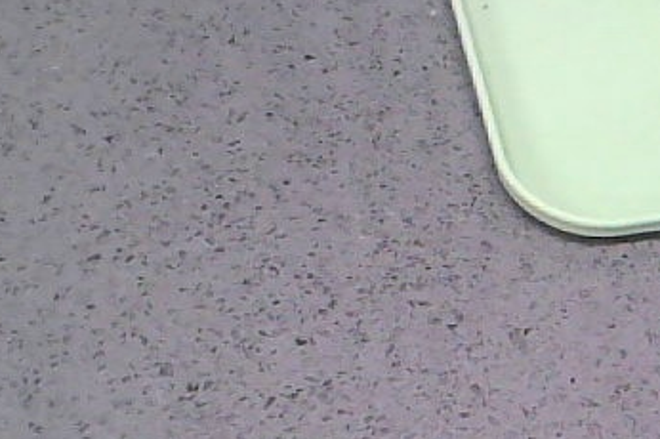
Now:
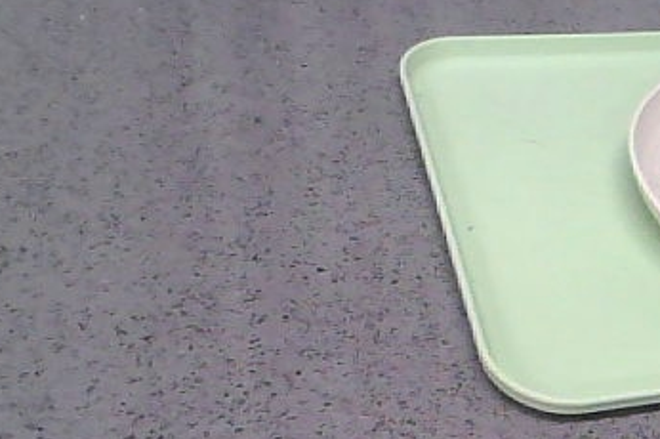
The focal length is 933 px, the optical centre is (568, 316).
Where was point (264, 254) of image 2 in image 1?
[241, 37]
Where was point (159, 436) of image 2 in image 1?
[128, 255]
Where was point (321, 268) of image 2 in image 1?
[309, 55]
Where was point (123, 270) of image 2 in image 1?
[76, 55]
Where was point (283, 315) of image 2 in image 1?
[266, 113]
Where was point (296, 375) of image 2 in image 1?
[284, 185]
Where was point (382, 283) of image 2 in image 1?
[381, 74]
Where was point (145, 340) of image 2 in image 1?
[107, 141]
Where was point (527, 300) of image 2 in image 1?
[552, 98]
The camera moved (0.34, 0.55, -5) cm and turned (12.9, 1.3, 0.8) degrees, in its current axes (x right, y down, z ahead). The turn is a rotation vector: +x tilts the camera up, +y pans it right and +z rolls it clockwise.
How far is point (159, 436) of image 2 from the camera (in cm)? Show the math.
Match in image 1: (128, 255)
Lens distortion: small
With the camera's turn undone = (128, 255) rotated by (-12.9, -1.3, -0.8) degrees = (97, 473)
Parallax in x = 97 − 159 = -62 px
Pixels from centre = 97 − 568 = -471 px
Depth = (focal length × move right − pixels from centre × move ahead) / parallax = (933 × 0.34 − (-471) × (-5)) / (-62) = (317.22 − 2355) / (-62) = -2037.78 / (-62) = 32.9 cm
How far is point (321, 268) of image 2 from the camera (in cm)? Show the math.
Match in image 1: (309, 55)
Lens distortion: small
With the camera's turn undone = (309, 55) rotated by (-12.9, -1.3, -0.8) degrees = (294, 274)
Parallax in x = 294 − 321 = -27 px
Pixels from centre = 294 − 568 = -274 px
Depth = (focal length × move right − pixels from centre × move ahead) / parallax = (933 × 0.34 − (-274) × (-5)) / (-27) = (317.22 − 1370) / (-27) = -1052.78 / (-27) = 39.0 cm
